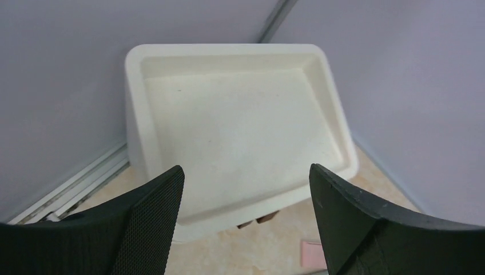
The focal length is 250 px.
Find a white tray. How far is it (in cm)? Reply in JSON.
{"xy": [234, 113], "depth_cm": 30.2}
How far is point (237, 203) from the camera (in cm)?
26.6
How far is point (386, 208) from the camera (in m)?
0.080
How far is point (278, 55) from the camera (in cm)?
32.5
